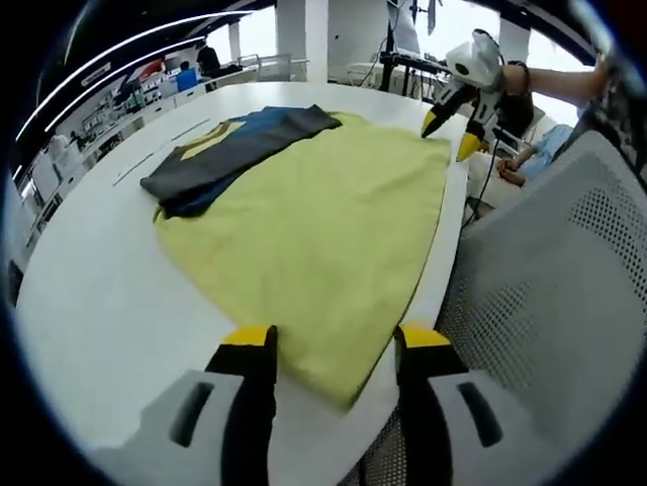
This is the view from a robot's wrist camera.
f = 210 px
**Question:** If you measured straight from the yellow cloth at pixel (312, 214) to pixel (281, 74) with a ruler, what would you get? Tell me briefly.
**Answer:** Roughly 298.8 cm in a straight line.

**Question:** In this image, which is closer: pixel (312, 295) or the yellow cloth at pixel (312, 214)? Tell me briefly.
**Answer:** Closer: pixel (312, 295)

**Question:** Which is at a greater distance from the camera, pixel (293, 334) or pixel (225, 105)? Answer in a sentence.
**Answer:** Pixel (225, 105) is further.

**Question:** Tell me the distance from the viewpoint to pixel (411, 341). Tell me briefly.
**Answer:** Roughly 9.5 cm from the viewpoint.

